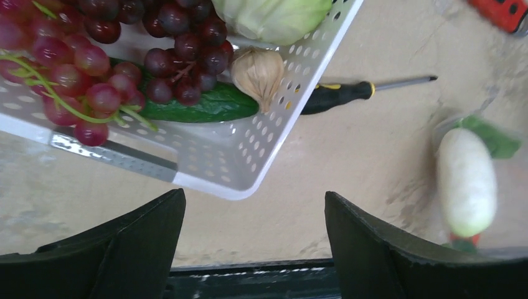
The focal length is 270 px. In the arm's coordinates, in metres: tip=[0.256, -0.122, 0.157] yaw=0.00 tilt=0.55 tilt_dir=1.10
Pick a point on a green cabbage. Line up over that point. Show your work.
Green cabbage: at (276, 22)
Going straight down, the gripper lands at: (222, 126)
Error right in the picture ≈ 0.030 m
Error up in the picture ≈ 0.094 m
Picture right, in the arm's axes = (cos(yaw), sin(yaw)) = (cos(0.00), sin(0.00)) = (1.000, 0.000)
Picture up, in the arm's axes = (-sin(yaw), cos(yaw)) = (0.000, 1.000)
Move = error right * picture right + error up * picture up = 0.030 * (1.000, 0.000) + 0.094 * (0.000, 1.000) = (0.030, 0.094) m
Target = tip + move = (0.256, -0.122) + (0.030, 0.094) = (0.286, -0.028) m
Distance to move = sqrt(0.030^2 + 0.094^2) = 0.099 m
Lined up before the move (within 0.02 m)? 0.099 >= 0.02, so no
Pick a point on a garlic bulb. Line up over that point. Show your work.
Garlic bulb: at (257, 66)
Going straight down, the gripper lands at: (222, 126)
Error right in the picture ≈ 0.024 m
Error up in the picture ≈ 0.063 m
Picture right, in the arm's axes = (cos(yaw), sin(yaw)) = (cos(0.00), sin(0.00)) = (1.000, 0.000)
Picture up, in the arm's axes = (-sin(yaw), cos(yaw)) = (0.000, 1.000)
Move = error right * picture right + error up * picture up = 0.024 * (1.000, 0.000) + 0.063 * (0.000, 1.000) = (0.024, 0.063) m
Target = tip + move = (0.256, -0.122) + (0.024, 0.063) = (0.280, -0.059) m
Distance to move = sqrt(0.024^2 + 0.063^2) = 0.067 m
Lined up before the move (within 0.02 m)? 0.067 >= 0.02, so no
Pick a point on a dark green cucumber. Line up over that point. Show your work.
Dark green cucumber: at (226, 105)
Going straight down, the gripper lands at: (222, 126)
Error right in the picture ≈ 0.000 m
Error up in the picture ≈ 0.029 m
Picture right, in the arm's axes = (cos(yaw), sin(yaw)) = (cos(0.00), sin(0.00)) = (1.000, 0.000)
Picture up, in the arm's axes = (-sin(yaw), cos(yaw)) = (0.000, 1.000)
Move = error right * picture right + error up * picture up = 0.000 * (1.000, 0.000) + 0.029 * (0.000, 1.000) = (0.000, 0.029) m
Target = tip + move = (0.256, -0.122) + (0.000, 0.029) = (0.256, -0.093) m
Distance to move = sqrt(0.000^2 + 0.029^2) = 0.029 m
Lined up before the move (within 0.02 m)? 0.029 >= 0.02, so no
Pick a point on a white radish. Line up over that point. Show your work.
White radish: at (466, 177)
Going straight down, the gripper lands at: (222, 126)
Error right in the picture ≈ 0.269 m
Error up in the picture ≈ -0.060 m
Picture right, in the arm's axes = (cos(yaw), sin(yaw)) = (cos(0.00), sin(0.00)) = (1.000, 0.000)
Picture up, in the arm's axes = (-sin(yaw), cos(yaw)) = (0.000, 1.000)
Move = error right * picture right + error up * picture up = 0.269 * (1.000, 0.000) + (-0.060) * (0.000, 1.000) = (0.269, -0.060) m
Target = tip + move = (0.256, -0.122) + (0.269, -0.060) = (0.525, -0.182) m
Distance to move = sqrt(0.269^2 + (-0.060)^2) = 0.276 m
Lined up before the move (within 0.02 m)? 0.276 >= 0.02, so no
